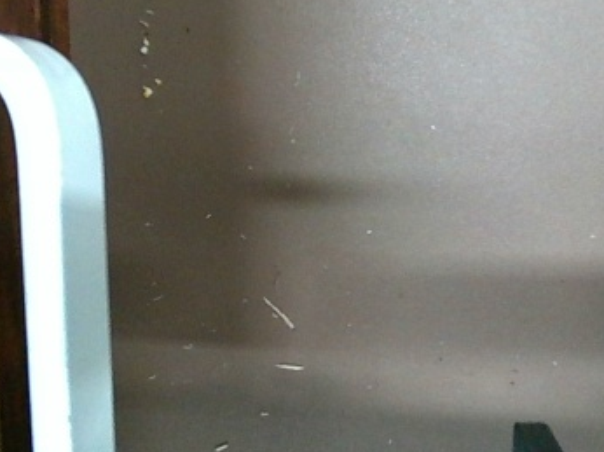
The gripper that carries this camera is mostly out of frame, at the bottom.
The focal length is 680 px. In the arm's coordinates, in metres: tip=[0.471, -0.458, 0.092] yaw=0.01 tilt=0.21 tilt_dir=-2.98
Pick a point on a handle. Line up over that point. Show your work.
Handle: at (68, 288)
Where the gripper would land: (389, 318)
Error right in the image ≈ -0.025 m
Error up in the image ≈ 0.052 m
Image right, in the arm's axes = (cos(yaw), sin(yaw)) = (cos(0.01), sin(0.01)) = (1.000, 0.010)
Image up, in the arm's axes = (-sin(yaw), cos(yaw)) = (-0.010, 1.000)
Move = error right × image right + error up × image up = -0.025 × (1.000, 0.010) + 0.052 × (-0.010, 1.000) = (-0.026, 0.052) m
Target = tip + move = (0.471, -0.458) + (-0.026, 0.052) = (0.445, -0.406) m
Length of the move = √((-0.026)² + 0.052²) = 0.058 m
Lined up before moving (within 0.02 m)? 0.058 ≥ 0.02, so no
